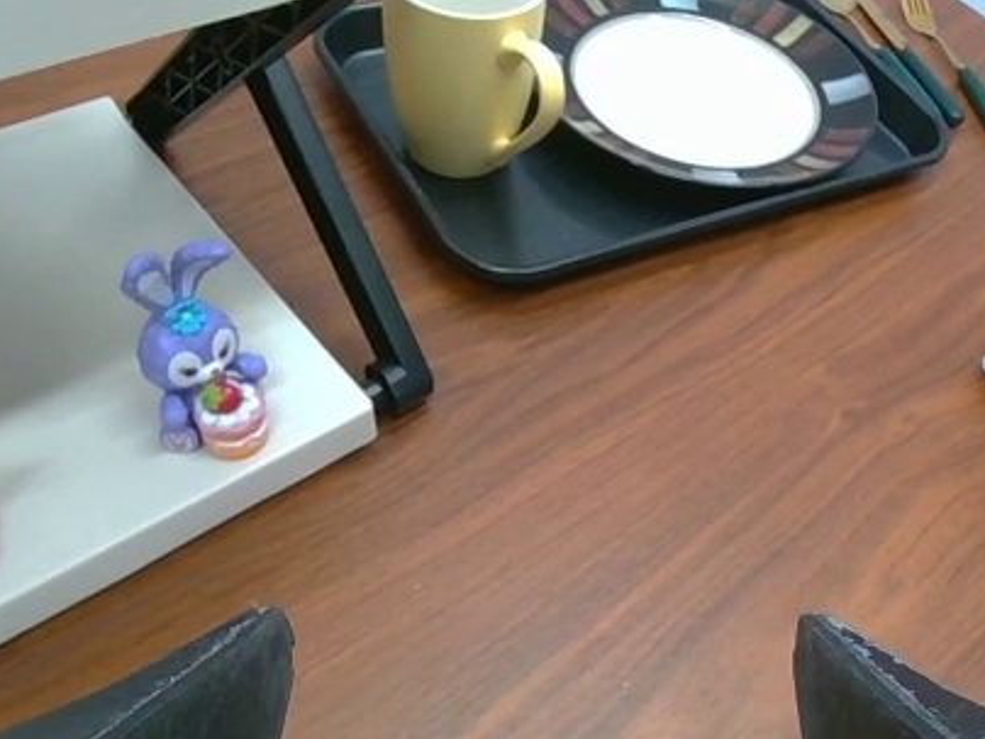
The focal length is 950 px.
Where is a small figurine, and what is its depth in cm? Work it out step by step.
Position in the image: (201, 369)
Edges: (173, 258), (228, 458)
Span in pixels = sqrt((228 - 173)^2 + (458 - 258)^2) = 207 px
Actual span: about 7.9 cm
Distance from the camera = focal length * actual span / span in pixels = 950 * 7.9 / 207 = 36.3 cm
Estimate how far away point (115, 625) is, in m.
0.356
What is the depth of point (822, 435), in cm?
46.5
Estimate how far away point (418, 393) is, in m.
0.420
